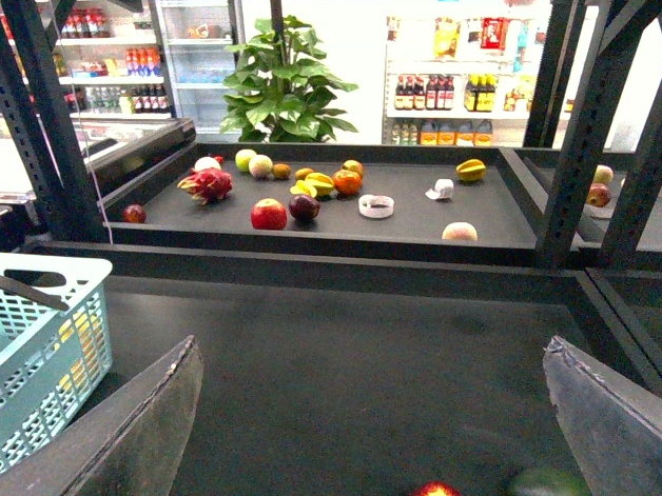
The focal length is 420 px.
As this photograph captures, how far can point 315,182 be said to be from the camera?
1.26 metres

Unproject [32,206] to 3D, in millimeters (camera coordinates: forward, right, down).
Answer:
(975, -702, -97)

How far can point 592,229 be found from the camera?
989mm

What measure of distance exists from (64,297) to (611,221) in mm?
944

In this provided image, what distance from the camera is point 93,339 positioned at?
2.005ft

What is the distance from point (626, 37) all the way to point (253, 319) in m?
0.73

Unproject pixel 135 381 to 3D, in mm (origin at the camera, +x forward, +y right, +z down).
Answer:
(81, -38, 26)

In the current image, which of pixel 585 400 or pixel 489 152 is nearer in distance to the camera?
pixel 585 400

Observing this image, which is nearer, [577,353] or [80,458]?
[80,458]

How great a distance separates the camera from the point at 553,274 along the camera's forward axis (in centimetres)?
78.3

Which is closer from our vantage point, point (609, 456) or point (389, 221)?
point (609, 456)

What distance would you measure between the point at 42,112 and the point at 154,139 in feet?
1.85

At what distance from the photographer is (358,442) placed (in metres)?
0.57

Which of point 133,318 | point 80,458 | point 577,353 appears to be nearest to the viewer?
point 80,458

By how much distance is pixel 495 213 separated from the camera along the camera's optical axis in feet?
3.73

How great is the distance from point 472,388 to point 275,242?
0.50 metres

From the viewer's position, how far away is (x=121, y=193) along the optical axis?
1.18 meters

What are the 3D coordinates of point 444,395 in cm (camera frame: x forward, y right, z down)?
(63.2, 17.2, 22.4)

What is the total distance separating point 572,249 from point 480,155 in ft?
2.22

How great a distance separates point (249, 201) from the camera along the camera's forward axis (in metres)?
1.25

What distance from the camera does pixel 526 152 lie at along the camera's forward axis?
1471mm

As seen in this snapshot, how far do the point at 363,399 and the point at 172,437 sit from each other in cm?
58.1

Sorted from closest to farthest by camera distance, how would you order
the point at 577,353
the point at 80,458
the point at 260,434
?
the point at 80,458
the point at 577,353
the point at 260,434
